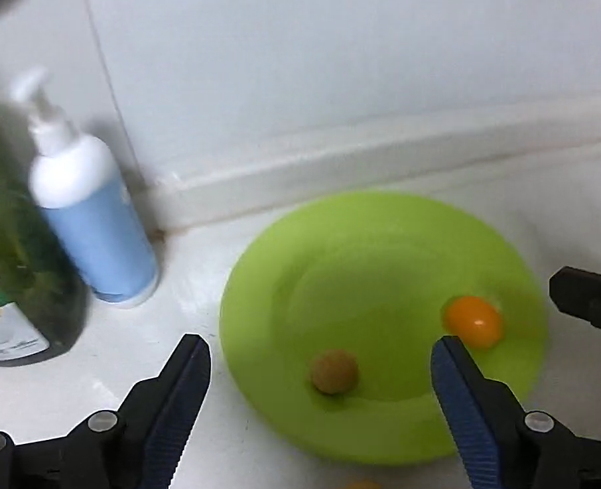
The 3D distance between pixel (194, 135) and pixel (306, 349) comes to 190 mm.
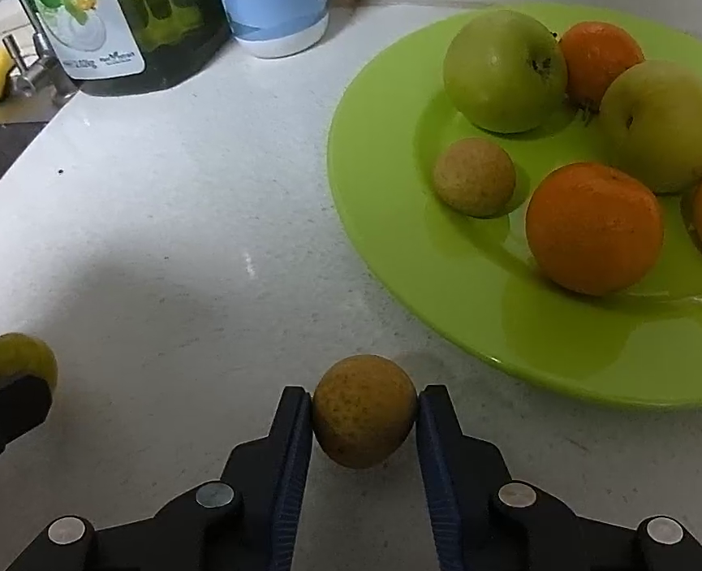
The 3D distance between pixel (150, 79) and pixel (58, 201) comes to 92 mm.
